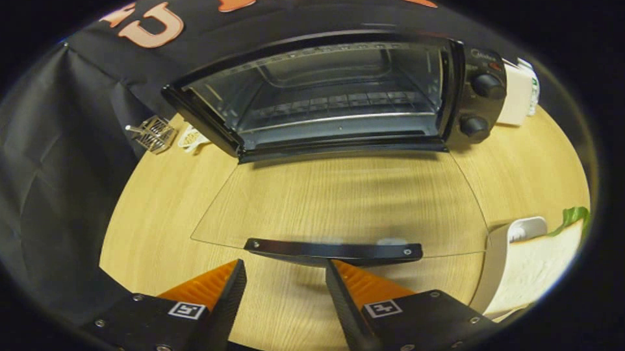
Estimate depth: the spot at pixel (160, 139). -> The spot at pixel (160, 139) sits 0.533 m from the camera.
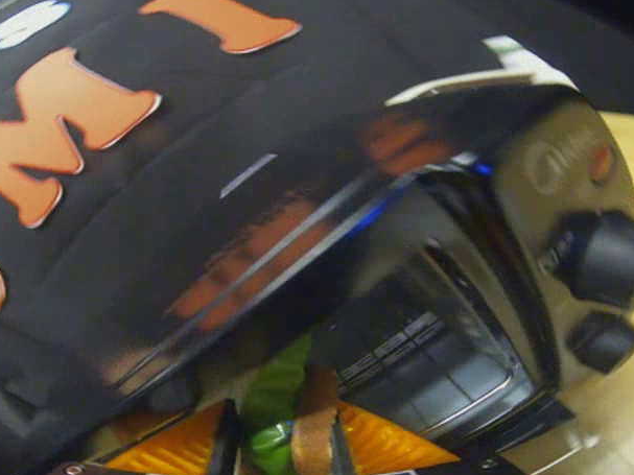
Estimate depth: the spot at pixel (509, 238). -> The spot at pixel (509, 238) sits 0.100 m from the camera.
